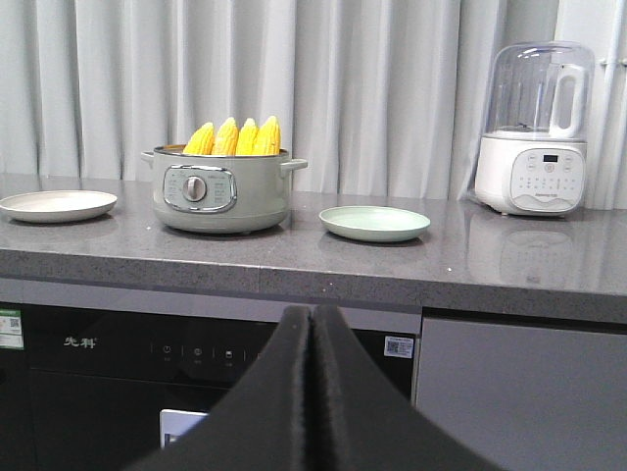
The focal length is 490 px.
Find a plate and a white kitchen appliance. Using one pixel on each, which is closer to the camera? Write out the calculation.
Plate: at (362, 230), depth ≈ 78.4 cm
White kitchen appliance: at (532, 156), depth ≈ 100.1 cm
Depths: 78.4 < 100.1
Closer to the camera: plate
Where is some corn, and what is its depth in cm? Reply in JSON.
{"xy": [201, 141], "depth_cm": 90.4}
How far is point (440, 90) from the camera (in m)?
1.180
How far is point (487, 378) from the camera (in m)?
0.678
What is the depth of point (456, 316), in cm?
66.9
